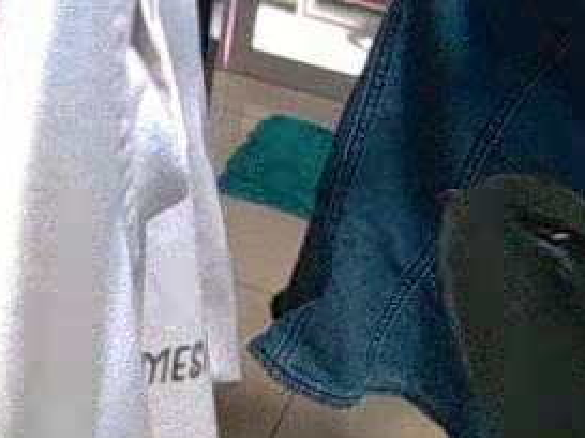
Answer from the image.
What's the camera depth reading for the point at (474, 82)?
0.490 m
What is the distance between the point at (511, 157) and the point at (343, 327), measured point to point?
0.146 m
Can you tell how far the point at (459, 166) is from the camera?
0.506 m
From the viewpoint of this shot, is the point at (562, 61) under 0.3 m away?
No
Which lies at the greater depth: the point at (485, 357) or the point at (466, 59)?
The point at (466, 59)
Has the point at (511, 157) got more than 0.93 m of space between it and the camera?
No
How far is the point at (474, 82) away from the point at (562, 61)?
0.048 m
